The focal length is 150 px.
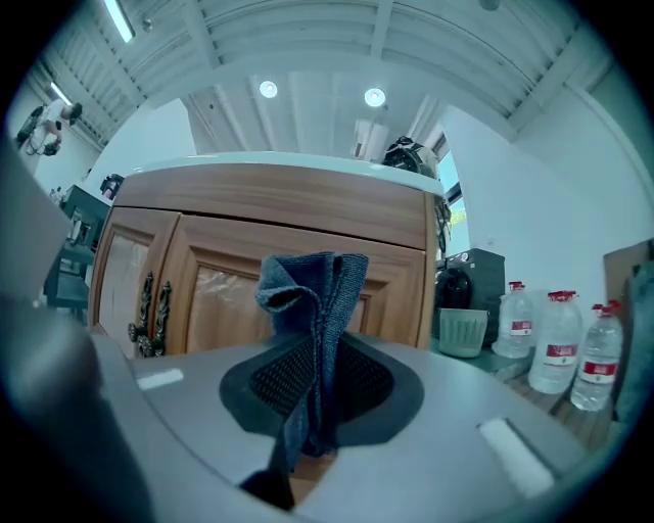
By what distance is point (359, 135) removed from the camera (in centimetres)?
425.2

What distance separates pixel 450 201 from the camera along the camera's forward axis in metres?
2.777

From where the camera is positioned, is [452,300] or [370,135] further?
[370,135]

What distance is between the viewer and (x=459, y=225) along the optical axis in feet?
8.210

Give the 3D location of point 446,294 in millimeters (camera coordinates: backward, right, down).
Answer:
(-1352, 1229, 391)

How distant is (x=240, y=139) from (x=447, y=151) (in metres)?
8.309

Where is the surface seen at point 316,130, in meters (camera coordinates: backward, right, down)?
(-5.033, -0.451, -4.975)

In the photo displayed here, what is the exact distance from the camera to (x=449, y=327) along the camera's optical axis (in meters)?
0.848

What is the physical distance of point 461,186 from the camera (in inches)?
83.78

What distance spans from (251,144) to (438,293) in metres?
9.028

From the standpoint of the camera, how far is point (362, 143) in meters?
4.521

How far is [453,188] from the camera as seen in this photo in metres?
2.585

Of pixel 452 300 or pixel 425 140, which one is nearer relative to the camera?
pixel 452 300

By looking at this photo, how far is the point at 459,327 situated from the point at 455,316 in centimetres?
8.0

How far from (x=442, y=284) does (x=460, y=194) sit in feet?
7.907

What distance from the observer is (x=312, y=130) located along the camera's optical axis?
5069 millimetres

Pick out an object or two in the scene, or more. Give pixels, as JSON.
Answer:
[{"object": "bunched dark-blue fabric cloth", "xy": [313, 296]}, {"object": "curved brown wooden sink cabinet", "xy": [255, 220]}]
